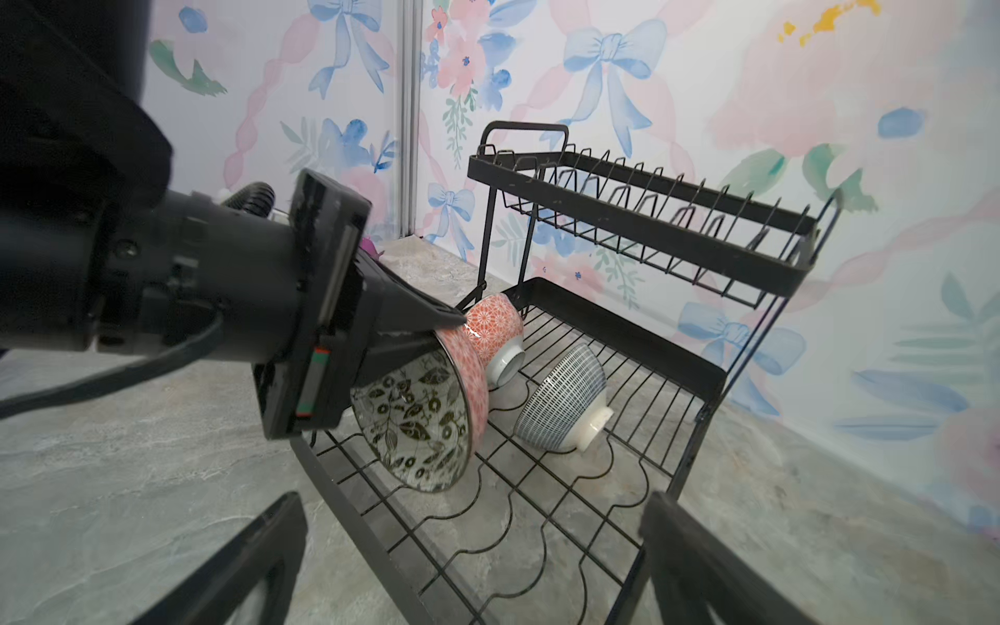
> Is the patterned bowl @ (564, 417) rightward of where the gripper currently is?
yes
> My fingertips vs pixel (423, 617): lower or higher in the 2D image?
higher
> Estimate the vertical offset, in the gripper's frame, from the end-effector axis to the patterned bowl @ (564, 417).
132 millimetres down
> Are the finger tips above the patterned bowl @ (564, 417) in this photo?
no
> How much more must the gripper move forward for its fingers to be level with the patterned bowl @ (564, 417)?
roughly 181 millimetres
